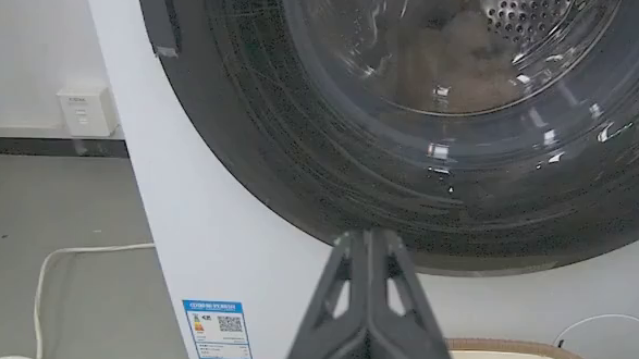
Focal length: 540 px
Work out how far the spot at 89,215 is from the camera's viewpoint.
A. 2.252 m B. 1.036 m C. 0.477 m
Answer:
B. 1.036 m
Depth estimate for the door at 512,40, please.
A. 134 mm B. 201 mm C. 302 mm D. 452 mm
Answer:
D. 452 mm
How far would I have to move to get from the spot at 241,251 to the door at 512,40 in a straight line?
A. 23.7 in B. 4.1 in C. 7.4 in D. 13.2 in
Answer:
D. 13.2 in
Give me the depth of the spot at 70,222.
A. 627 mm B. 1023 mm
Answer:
B. 1023 mm
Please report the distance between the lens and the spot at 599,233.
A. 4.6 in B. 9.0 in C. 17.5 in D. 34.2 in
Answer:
C. 17.5 in
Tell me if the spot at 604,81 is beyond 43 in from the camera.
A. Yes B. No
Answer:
B. No
